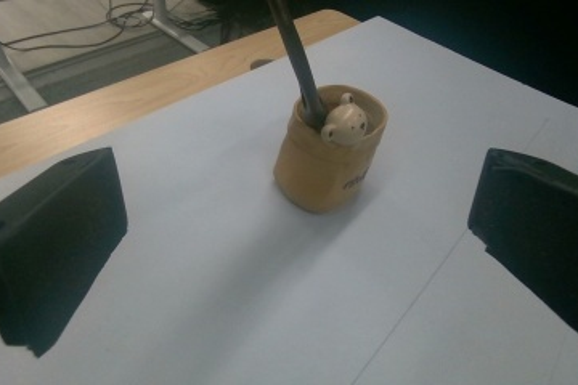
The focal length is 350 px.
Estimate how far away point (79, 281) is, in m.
0.070
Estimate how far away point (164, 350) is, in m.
0.216
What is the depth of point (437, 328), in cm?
24.5
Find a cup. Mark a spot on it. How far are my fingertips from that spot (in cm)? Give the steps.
Where the fingertips would meet: pixel (290, 177), depth ≈ 10.8 cm
Cup: pixel (320, 167), depth ≈ 26.1 cm
Forward = object depth - fingertip depth = 26.1 - 10.8 = 15.3 cm
Right of the fingertips ≈ 2.9 cm
Down from the fingertips ≈ -1.4 cm
Distance = √(forward² + right² + down²) = √(15.3² + 2.9² + (-1.4)²) = 15.6 cm
